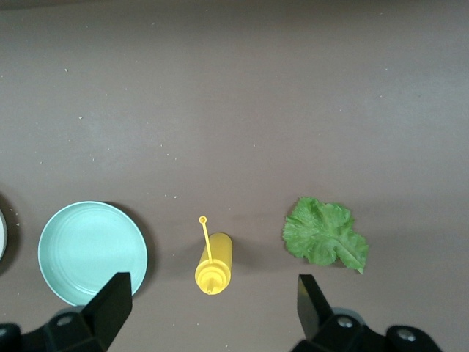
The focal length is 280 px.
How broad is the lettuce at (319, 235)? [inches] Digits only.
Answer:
5.8
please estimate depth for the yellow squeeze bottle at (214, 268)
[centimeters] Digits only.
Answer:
36.6
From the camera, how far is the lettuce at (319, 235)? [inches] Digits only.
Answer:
19.5
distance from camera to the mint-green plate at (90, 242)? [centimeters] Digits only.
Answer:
52.0
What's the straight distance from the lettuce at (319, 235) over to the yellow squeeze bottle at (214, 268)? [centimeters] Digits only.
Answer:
21.8
